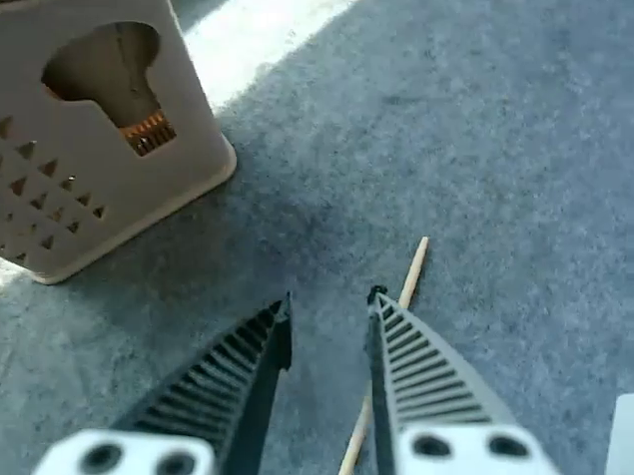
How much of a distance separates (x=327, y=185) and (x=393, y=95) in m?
0.08

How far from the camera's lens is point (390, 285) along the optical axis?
10.01 inches

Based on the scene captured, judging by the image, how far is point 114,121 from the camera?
8.44 inches

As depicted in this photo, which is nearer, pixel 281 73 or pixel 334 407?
pixel 334 407

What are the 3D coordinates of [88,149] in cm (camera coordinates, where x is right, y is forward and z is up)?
(-10.8, 21.3, 4.2)

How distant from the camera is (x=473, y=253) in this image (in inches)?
10.17

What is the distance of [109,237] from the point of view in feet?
0.89

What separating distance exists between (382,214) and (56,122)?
0.17m

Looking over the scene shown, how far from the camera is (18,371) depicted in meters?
0.25

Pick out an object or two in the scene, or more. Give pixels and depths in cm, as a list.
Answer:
- basket [97,176]: 22.9 cm

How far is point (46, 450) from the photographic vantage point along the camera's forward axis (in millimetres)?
234

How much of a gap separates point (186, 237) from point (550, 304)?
8.35 inches

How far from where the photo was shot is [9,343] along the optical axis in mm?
260

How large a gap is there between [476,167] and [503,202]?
0.03 m

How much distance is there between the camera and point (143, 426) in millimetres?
83

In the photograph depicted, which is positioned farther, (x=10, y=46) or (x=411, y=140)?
(x=411, y=140)

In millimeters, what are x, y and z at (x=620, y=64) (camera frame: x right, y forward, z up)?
(205, 304, 117)

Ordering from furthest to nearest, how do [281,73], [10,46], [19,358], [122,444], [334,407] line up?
[281,73] > [19,358] > [334,407] > [10,46] > [122,444]
